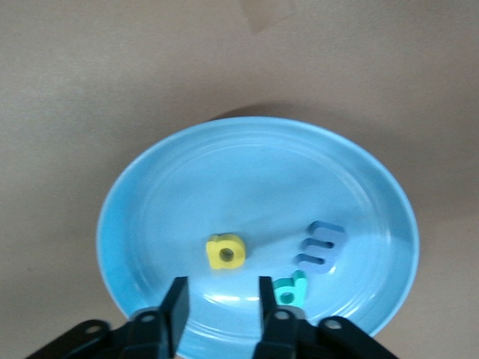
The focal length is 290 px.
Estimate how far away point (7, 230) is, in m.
0.208
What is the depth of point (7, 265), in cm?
22.2
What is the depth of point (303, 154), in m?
0.165
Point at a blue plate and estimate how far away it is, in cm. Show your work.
Pixel: (247, 171)
Edge pixels: (99, 264), (410, 206)
Apparent span = √((410 − 99)² + (264 − 206)²) = 316 px
True span ≈ 18.7 cm
Distance = focal length × true span ÷ apparent span = 290 × 18.7 ÷ 316 = 17.2 cm
